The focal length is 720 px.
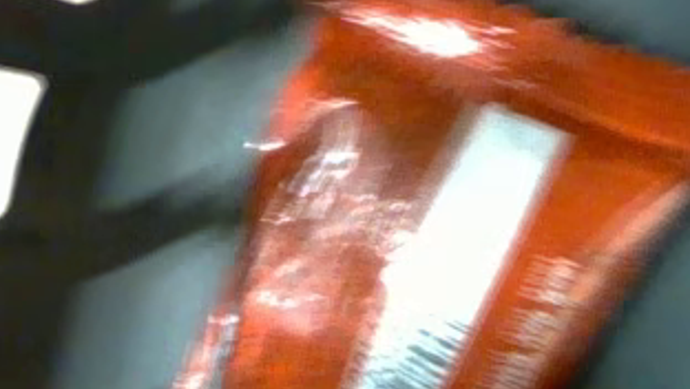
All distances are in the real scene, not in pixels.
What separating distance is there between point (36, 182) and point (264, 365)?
0.036m

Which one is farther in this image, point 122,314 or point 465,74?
point 122,314

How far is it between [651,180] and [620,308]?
0.063 ft

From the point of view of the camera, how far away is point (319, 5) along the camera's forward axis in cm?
8.6

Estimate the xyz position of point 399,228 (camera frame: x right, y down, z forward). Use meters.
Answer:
(0.006, 0.004, 0.080)

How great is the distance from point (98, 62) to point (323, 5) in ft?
0.093

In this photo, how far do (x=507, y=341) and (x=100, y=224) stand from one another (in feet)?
0.184

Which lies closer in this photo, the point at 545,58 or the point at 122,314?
the point at 545,58

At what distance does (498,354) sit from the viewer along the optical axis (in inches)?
3.13

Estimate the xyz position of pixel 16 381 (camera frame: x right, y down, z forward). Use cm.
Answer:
(-4.4, 2.5, 10.0)

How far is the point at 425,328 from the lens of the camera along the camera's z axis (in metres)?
0.080

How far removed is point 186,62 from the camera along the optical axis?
0.094 m

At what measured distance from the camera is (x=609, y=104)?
0.253ft

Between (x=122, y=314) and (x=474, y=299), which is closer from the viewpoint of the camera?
(x=474, y=299)

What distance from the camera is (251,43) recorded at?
0.095m

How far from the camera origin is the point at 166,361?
0.342ft

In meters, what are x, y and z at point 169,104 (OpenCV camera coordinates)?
(-0.022, -0.012, 0.096)

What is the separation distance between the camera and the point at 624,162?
0.077 m

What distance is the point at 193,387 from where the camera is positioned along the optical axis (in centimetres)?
9.4

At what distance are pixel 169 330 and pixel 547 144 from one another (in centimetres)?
5.9
